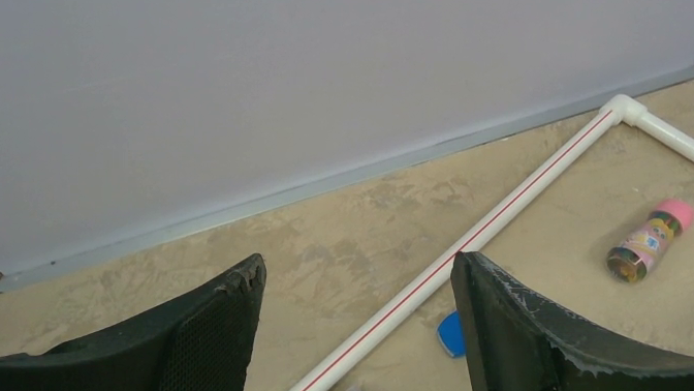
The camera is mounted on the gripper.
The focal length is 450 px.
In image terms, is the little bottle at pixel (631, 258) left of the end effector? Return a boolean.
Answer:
false
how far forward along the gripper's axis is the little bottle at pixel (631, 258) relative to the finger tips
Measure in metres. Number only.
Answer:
0.191
